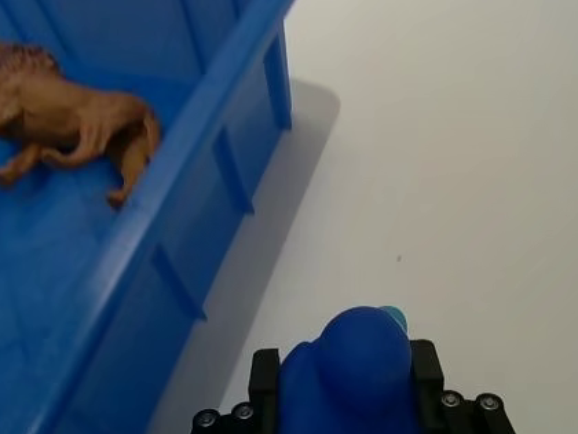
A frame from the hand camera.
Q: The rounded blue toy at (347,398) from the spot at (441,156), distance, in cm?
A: 12.4 cm
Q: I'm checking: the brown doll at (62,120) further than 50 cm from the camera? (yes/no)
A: no
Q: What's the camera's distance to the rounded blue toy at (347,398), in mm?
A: 146 mm
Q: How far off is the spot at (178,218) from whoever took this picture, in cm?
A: 16.2 cm
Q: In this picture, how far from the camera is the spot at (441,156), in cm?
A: 23.1 cm
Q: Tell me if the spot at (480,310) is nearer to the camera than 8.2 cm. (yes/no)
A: no
